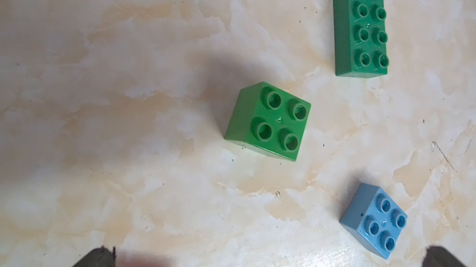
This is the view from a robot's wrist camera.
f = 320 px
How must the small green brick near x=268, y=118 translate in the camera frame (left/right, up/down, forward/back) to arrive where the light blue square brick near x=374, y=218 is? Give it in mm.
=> 68 millimeters to the right, 64 millimeters down, 39 millimeters forward.
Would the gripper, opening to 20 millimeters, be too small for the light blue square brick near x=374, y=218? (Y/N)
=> Y.
